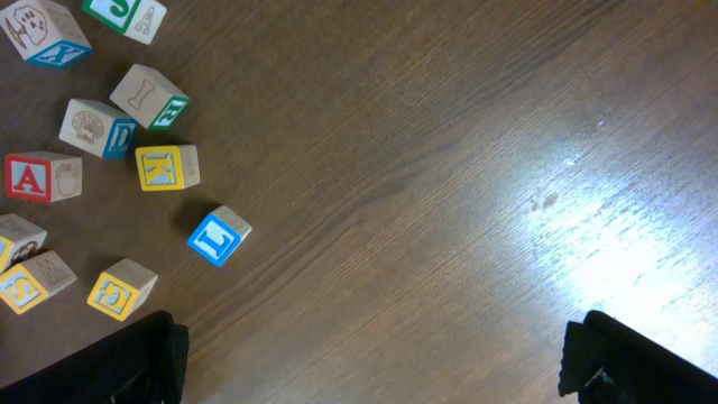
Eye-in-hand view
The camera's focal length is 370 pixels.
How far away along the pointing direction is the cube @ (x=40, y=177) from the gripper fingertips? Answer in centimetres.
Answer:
16.4 cm.
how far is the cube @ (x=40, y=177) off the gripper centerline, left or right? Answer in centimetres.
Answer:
From here, 22.3 cm to the left.
